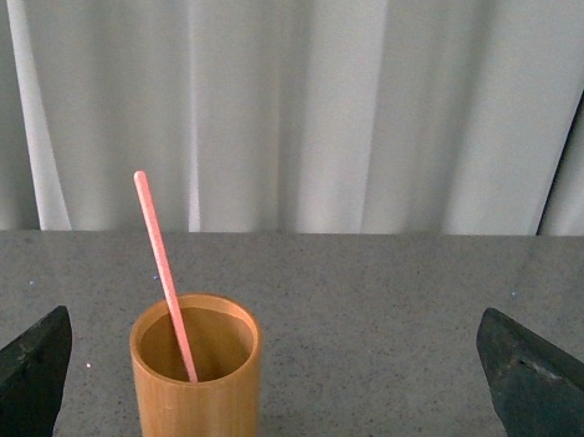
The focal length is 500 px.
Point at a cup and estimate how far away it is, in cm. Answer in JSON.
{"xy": [196, 426], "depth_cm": 29.2}
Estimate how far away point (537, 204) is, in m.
0.63
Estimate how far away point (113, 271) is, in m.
0.59
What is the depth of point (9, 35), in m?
0.56
